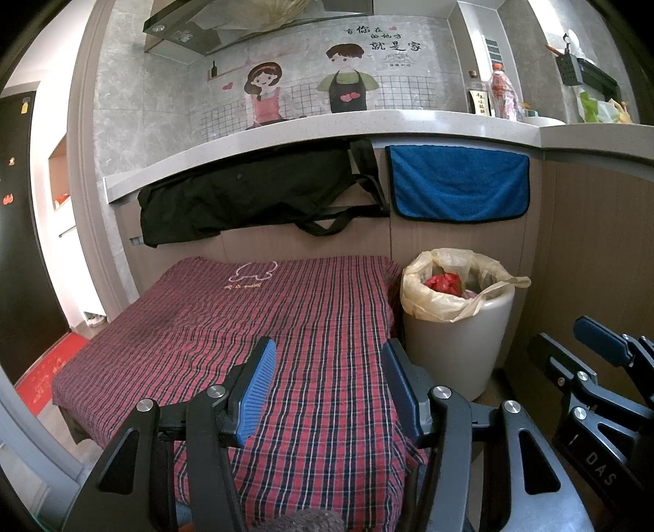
If you measured straight from the plaid cloth @ x=229, y=327 to point x=532, y=208 with a ruler, what would you get?
Options: 40.1 centimetres | 22.4 centimetres | 128.5 centimetres | 71.7 centimetres
71.7 centimetres

Checking: how far is the bin @ x=458, y=352 from point x=330, y=442?
Options: 88.2 centimetres | 16.3 centimetres | 28.6 centimetres | 50.2 centimetres
28.6 centimetres

How far away does the bin @ x=458, y=352 sit from the point where this was shot?
Options: 60.5 centimetres | 37.1 centimetres | 98.8 centimetres
37.1 centimetres

What's the spatial distance between point x=287, y=236 and point x=222, y=93?
Options: 99.1 centimetres | 45.4 centimetres
99.1 centimetres

Give me the direct distance from point x=139, y=194 to point x=299, y=354.
Options: 71.0 centimetres | 139.3 centimetres
71.0 centimetres

How far does the camera sit from point x=299, y=354?
Options: 14.5 centimetres | 30.7 centimetres
30.7 centimetres

